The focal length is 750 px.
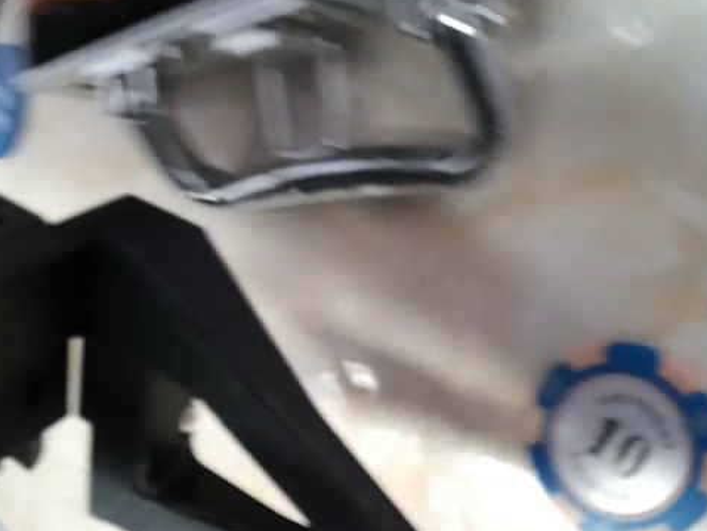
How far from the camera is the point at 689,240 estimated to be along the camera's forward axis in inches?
5.13

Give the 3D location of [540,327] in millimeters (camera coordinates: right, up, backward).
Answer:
(38, -12, -150)

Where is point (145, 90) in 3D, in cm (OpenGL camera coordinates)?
(-5.2, 4.4, -18.5)

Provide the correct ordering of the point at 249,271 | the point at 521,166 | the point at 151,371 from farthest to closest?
the point at 249,271 > the point at 521,166 > the point at 151,371

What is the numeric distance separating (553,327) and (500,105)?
0.149 ft

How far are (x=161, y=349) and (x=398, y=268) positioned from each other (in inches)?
2.58

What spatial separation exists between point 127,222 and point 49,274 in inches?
0.75

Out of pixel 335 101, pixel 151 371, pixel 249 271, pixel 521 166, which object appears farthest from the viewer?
pixel 249 271

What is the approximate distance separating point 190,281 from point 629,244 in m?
0.081

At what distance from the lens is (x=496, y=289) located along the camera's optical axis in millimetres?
156

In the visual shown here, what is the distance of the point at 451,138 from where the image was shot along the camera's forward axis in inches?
6.35

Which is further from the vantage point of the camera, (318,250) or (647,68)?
(318,250)

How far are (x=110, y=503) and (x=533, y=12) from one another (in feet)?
0.436

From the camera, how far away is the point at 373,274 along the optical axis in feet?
0.581

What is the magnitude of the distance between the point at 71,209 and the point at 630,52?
20.2 cm

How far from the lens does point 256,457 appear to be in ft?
0.398

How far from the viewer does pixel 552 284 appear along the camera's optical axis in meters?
0.148

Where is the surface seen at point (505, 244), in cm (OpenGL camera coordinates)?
(3.1, 0.4, -15.5)

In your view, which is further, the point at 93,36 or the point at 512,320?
the point at 93,36

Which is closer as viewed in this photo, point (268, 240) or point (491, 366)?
point (491, 366)

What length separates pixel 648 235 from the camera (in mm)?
135

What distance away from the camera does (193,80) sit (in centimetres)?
21.6

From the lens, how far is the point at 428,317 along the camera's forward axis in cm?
16.8
